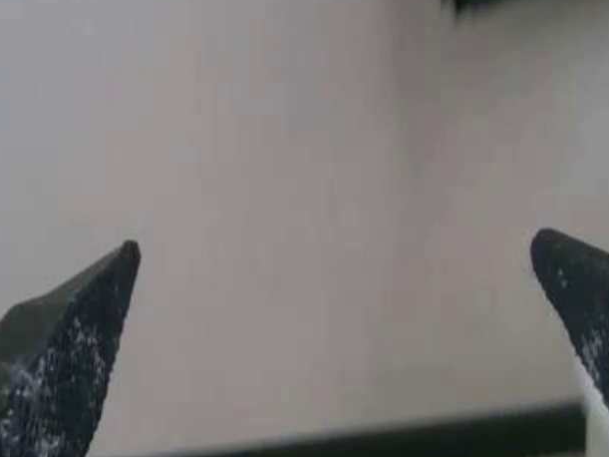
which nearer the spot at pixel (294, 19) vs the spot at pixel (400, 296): the spot at pixel (294, 19)
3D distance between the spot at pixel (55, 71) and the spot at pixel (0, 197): 10.8 centimeters
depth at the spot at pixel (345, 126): 43.0 centimeters
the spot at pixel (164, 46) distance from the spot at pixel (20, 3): 11.6 centimeters
